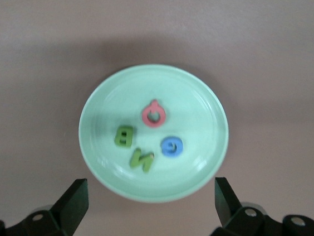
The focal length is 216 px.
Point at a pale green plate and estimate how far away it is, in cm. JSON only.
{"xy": [200, 110], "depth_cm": 29.4}
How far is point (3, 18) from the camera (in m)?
0.263
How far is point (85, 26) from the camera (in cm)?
26.7
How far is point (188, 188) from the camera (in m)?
0.310
